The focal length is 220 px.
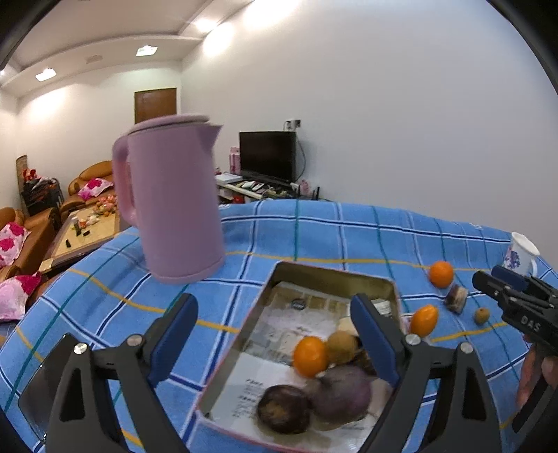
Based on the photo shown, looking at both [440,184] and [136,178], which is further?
[440,184]

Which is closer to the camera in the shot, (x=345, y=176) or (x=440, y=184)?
(x=440, y=184)

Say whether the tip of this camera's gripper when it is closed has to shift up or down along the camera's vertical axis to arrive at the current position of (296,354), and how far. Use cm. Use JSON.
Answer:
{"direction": "down", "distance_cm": 6.6}

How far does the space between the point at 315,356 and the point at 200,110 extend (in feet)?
11.759

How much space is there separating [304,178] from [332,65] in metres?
1.028

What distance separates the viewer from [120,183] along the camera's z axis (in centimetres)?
27.0

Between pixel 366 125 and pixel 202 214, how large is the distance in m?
1.434

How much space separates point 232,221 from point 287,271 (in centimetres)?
18.3

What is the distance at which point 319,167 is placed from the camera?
1652mm

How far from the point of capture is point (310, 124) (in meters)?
1.566

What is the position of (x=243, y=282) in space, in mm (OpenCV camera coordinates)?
(-42, 62, 290)

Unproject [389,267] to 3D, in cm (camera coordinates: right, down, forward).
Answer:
(19.0, 4.8, 30.9)

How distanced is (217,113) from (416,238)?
2.938 meters

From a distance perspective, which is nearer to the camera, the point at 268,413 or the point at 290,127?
the point at 268,413

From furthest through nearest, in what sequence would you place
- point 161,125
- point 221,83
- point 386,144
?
point 221,83 > point 386,144 > point 161,125

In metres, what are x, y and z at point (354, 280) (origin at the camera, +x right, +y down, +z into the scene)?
(0.097, 0.051, 0.240)

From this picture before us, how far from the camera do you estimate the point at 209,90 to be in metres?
2.463

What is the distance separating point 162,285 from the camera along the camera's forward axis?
27.7 cm

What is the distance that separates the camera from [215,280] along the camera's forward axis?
295mm

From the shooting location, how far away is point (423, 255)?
331mm

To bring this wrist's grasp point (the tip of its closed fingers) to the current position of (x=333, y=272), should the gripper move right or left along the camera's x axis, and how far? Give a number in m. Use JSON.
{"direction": "right", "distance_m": 0.072}

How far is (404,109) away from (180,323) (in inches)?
60.30

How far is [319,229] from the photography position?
0.365m

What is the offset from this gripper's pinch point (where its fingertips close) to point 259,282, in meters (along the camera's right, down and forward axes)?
(-0.019, 0.026, 0.159)

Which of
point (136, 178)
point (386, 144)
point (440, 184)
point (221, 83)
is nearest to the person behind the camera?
point (136, 178)

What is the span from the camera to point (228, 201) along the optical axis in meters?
2.232

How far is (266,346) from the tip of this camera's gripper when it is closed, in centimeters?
10.1
